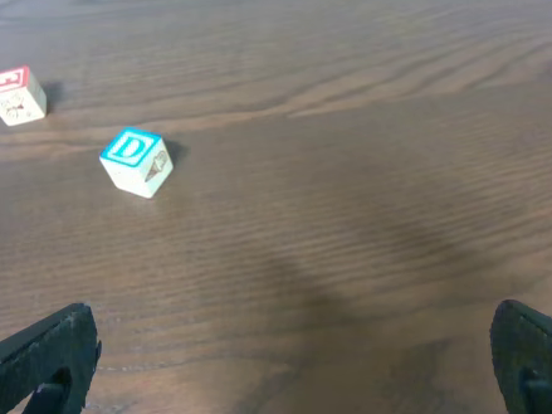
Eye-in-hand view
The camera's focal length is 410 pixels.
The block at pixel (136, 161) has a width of 1.8in.
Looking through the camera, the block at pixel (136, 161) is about 9.9in away.
